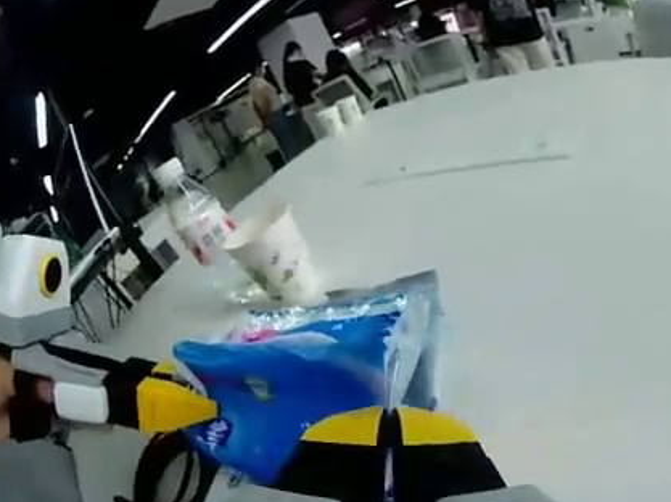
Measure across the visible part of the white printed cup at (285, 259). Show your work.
Real size ≈ 5.8 cm
Opposite edges: (250, 276), (308, 248)
Apparent size = √((308 - 250)² + (276 - 248)²) = 64 px
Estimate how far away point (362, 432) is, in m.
0.09
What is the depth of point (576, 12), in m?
3.39
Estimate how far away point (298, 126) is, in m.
3.58
